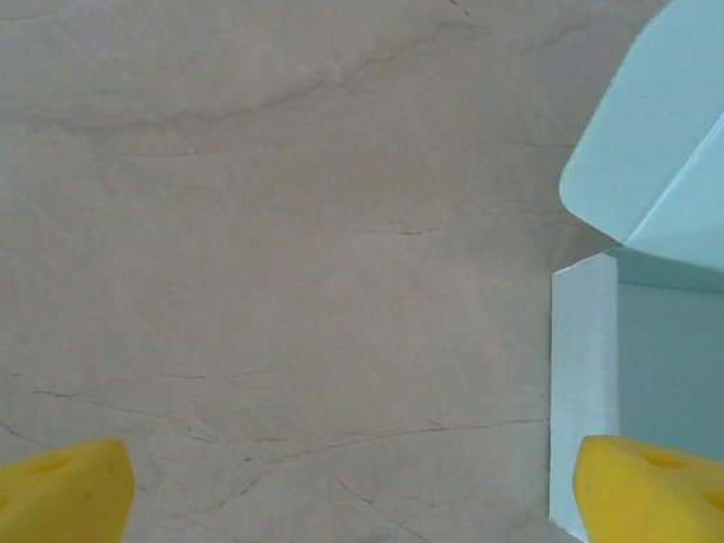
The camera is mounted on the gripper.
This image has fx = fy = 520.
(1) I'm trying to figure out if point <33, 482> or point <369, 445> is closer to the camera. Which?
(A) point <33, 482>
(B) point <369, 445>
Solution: (A)
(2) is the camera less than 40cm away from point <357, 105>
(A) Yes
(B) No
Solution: (A)
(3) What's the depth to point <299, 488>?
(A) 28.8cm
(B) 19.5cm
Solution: (B)
